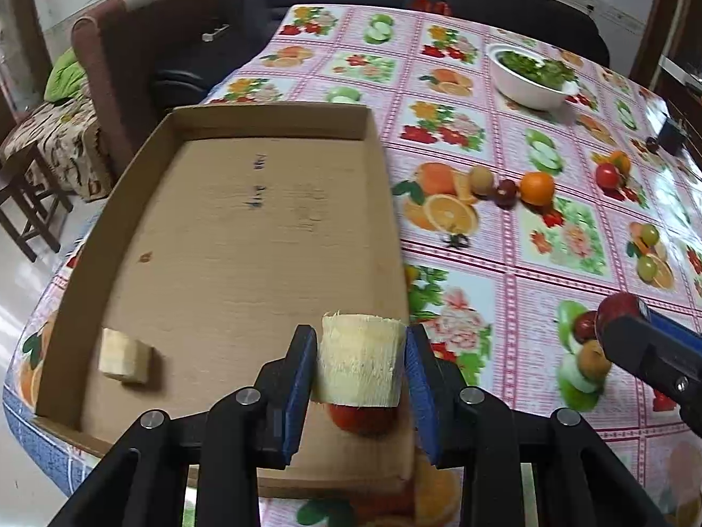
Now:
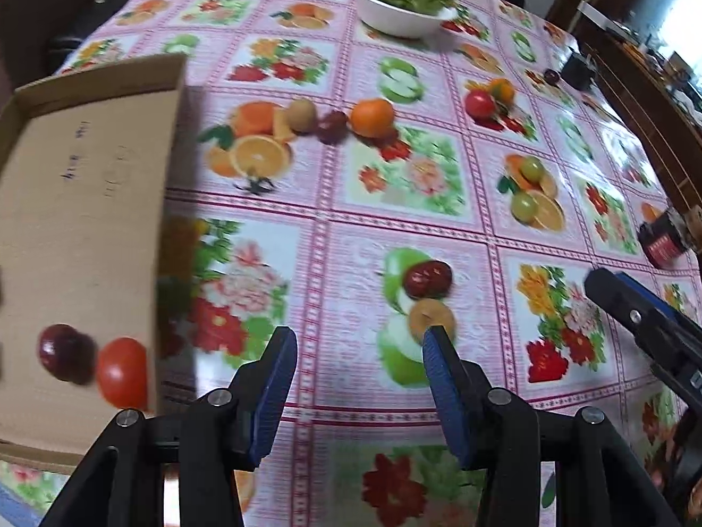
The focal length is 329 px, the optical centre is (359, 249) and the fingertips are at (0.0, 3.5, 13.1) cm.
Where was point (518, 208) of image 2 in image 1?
[642, 269]
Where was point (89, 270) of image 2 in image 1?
[297, 297]
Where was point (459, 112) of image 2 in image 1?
[591, 183]
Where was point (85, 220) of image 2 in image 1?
[284, 250]
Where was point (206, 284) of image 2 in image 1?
[423, 322]
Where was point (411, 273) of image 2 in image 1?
[579, 321]
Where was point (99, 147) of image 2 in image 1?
[283, 182]
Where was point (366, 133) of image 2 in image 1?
[534, 202]
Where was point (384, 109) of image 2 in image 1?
[548, 182]
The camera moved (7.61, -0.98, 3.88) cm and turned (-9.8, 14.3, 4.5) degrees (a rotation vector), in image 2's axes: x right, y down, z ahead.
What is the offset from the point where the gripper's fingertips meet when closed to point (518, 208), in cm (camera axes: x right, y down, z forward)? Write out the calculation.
In image 1: (642, 269)
Lens distortion: too large to triangulate
Depth ~ 23.8 cm
Right of the camera ~ 12.7 cm
Down from the camera ~ -3.3 cm
From the fingertips = (right, down, depth) - fingertips = (12.7, -3.3, 23.8) - (0.0, 3.5, 13.1) = (12.7, -6.8, 10.7) cm
If I closed now, would that point be between the fingertips? no
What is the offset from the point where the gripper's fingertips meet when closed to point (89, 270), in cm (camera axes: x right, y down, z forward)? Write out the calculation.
In image 1: (297, 297)
Lens distortion: too large to triangulate
Depth ~ 14.6 cm
Right of the camera ~ -16.0 cm
Down from the camera ~ 1.3 cm
From the fingertips = (right, down, depth) - fingertips = (-16.0, 1.3, 14.6) - (0.0, 3.5, 13.1) = (-16.0, -2.2, 1.5) cm
If I closed now, would that point be between the fingertips? no
